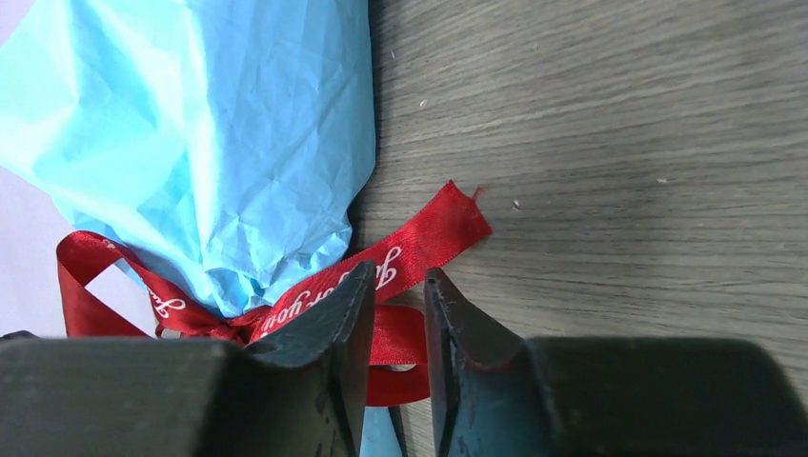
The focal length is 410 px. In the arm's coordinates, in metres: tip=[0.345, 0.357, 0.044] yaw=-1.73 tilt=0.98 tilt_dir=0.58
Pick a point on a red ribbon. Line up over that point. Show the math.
Red ribbon: pixel (447, 228)
Where the gripper would land: (446, 260)
Gap right in the picture ~ 0.006 m
Gap up in the picture ~ 0.015 m
Picture right, in the arm's axes = (cos(yaw), sin(yaw)) = (cos(-1.73), sin(-1.73)) = (-0.159, -0.987)
Picture up, in the arm's axes = (-sin(yaw), cos(yaw)) = (0.987, -0.159)
Move = gap right * picture right + gap up * picture up = 0.006 * (-0.159, -0.987) + 0.015 * (0.987, -0.159) = (0.014, -0.008) m
New position = tip + move = (0.345, 0.357) + (0.014, -0.008) = (0.359, 0.349) m
Distance to move = sqrt(0.014**2 + (-0.008)**2) = 0.016 m
Lined up to begin with (within 0.02 m)? 0.016 < 0.02, so yes
